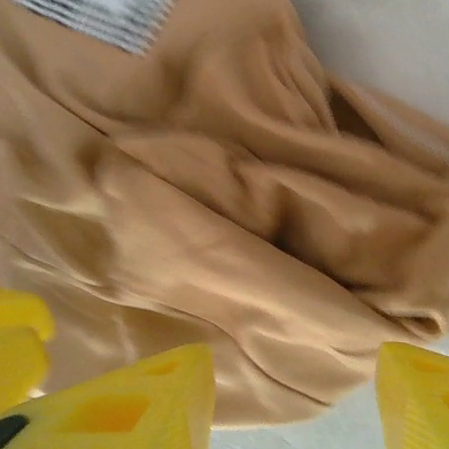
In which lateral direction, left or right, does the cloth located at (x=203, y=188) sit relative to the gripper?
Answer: left
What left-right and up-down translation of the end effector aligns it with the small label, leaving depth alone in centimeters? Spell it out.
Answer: seven centimetres left, six centimetres up
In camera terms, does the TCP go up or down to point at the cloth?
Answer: up
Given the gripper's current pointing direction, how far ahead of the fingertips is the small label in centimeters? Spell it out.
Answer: eleven centimetres
